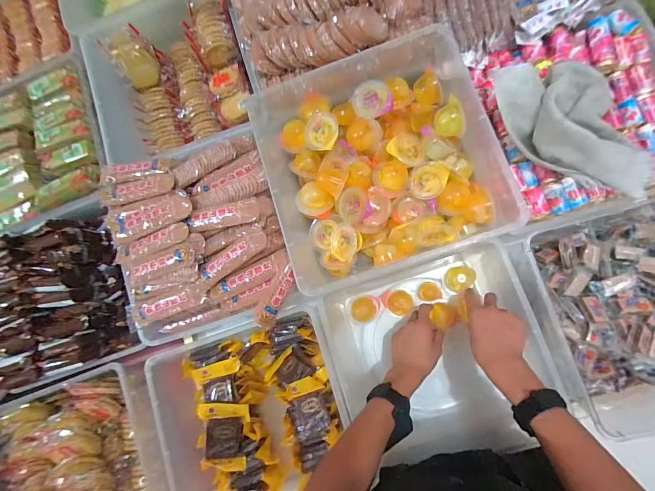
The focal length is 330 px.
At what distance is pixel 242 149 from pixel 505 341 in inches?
19.58

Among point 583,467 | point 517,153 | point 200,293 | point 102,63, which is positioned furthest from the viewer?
point 102,63

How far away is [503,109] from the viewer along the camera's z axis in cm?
44.7

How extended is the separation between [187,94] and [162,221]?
11.96 inches

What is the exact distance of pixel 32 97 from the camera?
2.114 ft

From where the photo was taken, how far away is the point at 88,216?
64.5cm

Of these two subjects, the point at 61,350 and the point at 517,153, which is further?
the point at 61,350

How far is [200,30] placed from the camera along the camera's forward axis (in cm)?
58.4

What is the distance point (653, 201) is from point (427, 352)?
1.490 feet

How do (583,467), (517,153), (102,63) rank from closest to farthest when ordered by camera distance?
(583,467) → (517,153) → (102,63)

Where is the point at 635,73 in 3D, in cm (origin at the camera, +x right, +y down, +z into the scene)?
(44.2, -24.6, 45.8)

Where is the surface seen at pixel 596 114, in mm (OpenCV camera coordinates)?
(342, -166, 407)

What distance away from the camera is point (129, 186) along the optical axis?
0.548 meters

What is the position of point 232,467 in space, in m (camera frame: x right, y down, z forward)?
(-0.156, 0.366, 0.566)

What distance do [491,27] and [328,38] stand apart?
0.785 feet

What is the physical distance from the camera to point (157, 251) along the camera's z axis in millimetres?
525

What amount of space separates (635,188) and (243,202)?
21.52 inches

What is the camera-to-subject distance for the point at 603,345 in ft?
1.553

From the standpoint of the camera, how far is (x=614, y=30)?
1.529 ft

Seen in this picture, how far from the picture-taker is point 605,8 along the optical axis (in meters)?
0.459

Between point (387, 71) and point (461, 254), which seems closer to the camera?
point (387, 71)

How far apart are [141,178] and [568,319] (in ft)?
2.316

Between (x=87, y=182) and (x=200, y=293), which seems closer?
(x=200, y=293)
